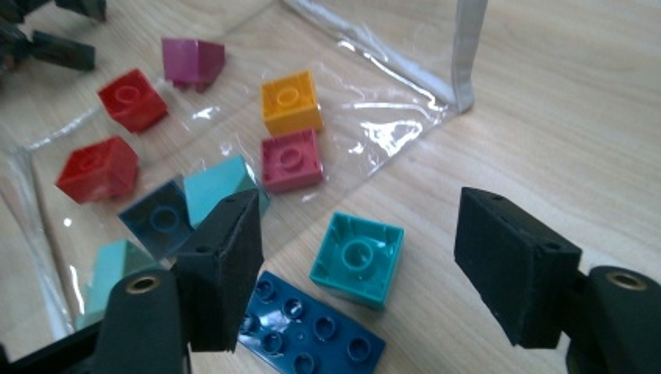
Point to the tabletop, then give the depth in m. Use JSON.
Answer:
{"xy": [562, 117], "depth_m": 0.179}

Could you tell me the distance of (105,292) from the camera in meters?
0.142

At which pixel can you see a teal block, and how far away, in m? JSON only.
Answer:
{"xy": [359, 257], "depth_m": 0.145}

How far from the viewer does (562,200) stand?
15.7cm

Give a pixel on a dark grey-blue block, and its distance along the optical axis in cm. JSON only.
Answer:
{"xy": [159, 217], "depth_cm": 17.2}

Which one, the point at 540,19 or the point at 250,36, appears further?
the point at 250,36

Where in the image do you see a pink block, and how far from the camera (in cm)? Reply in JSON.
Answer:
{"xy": [292, 159], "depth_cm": 18.8}

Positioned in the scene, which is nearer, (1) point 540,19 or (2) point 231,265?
(2) point 231,265

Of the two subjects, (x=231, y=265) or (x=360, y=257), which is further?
(x=360, y=257)

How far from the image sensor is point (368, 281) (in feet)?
0.453

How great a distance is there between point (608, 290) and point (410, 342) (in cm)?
9.3

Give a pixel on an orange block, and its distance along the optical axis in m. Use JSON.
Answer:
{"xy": [290, 100], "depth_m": 0.201}

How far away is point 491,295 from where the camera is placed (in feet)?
0.274

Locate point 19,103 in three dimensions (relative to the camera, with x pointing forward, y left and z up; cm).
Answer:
(29.0, 26.7, 7.2)

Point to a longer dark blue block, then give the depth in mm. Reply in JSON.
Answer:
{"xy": [312, 334], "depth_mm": 140}

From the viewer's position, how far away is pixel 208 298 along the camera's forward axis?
0.069 meters

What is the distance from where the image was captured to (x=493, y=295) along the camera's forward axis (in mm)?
83

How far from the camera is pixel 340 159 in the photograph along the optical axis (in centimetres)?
19.3

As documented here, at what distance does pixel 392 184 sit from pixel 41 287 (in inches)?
8.02

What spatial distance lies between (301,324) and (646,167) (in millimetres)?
173

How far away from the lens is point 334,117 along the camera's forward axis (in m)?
0.210

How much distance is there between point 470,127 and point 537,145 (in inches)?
1.35

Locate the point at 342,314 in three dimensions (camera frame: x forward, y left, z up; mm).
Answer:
(140, -5, -53)
